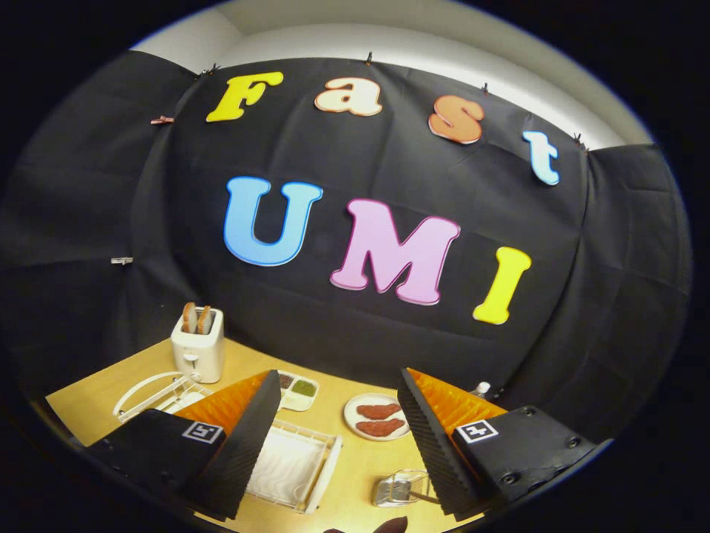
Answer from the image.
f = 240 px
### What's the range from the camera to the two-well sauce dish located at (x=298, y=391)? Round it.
56 centimetres

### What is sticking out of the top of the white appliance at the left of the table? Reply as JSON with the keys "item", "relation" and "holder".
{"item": "bread slices", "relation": "in", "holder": "toaster"}

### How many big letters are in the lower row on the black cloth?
There are three letters in the lower row.

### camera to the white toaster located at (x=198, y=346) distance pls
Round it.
44 centimetres

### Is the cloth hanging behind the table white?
No, it's black.

